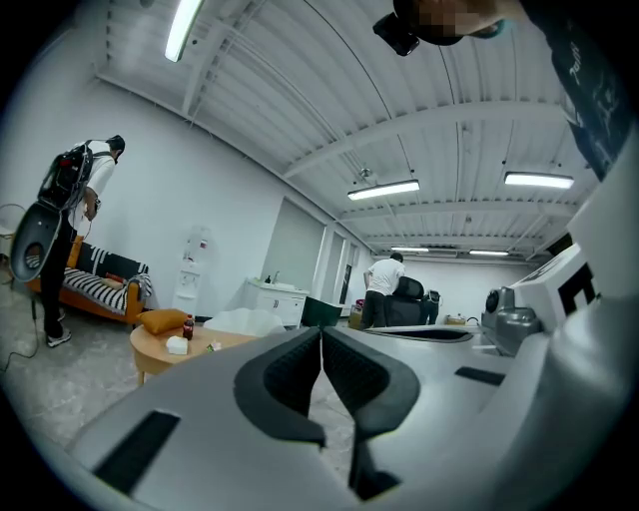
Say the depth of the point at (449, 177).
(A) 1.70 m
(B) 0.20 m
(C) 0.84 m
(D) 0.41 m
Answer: A
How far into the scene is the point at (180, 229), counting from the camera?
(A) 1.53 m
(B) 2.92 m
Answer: A
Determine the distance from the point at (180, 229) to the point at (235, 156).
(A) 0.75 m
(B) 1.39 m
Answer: B
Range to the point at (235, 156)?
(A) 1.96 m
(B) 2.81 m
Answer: A
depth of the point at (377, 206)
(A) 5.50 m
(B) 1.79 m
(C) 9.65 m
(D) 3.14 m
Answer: D
